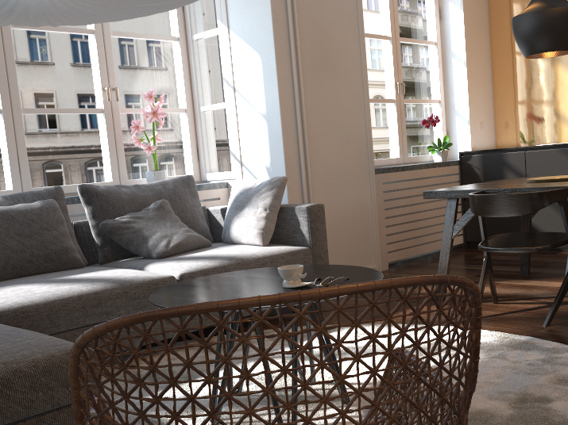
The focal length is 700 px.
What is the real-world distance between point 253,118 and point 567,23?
216cm

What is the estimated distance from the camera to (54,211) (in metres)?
3.90

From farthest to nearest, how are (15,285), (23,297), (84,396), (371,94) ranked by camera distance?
(371,94) → (15,285) → (23,297) → (84,396)

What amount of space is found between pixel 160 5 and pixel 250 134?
8.73 ft

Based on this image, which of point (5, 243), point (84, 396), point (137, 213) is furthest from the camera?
point (137, 213)

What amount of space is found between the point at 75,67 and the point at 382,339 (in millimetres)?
52059

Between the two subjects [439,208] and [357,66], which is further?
[439,208]

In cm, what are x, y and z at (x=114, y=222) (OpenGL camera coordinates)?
(-96, -6, -409)

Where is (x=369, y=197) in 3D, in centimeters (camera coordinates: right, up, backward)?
(67, 11, -543)

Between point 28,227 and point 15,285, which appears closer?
point 15,285

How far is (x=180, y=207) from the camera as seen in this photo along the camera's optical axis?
4519mm

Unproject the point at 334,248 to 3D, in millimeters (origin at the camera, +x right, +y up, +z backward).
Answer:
(369, -266, -5144)

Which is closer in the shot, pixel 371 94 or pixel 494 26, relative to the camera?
pixel 494 26

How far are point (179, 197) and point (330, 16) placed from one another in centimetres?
176

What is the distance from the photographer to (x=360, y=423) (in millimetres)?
1061

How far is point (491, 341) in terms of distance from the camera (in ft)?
10.4

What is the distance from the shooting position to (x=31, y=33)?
51178 mm

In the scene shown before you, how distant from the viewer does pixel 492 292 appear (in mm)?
3945

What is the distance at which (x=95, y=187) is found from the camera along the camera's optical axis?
4257 mm

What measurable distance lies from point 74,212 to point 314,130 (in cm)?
171

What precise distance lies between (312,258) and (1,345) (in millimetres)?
2277

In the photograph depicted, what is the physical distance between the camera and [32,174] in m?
51.3

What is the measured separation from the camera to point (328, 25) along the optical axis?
5.13 meters
